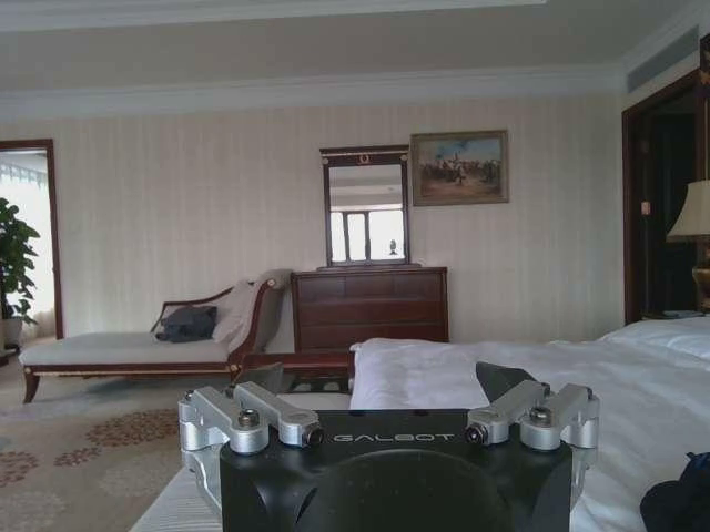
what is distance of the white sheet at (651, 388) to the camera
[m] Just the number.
1.06

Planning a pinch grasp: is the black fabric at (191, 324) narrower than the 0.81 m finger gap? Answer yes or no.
yes

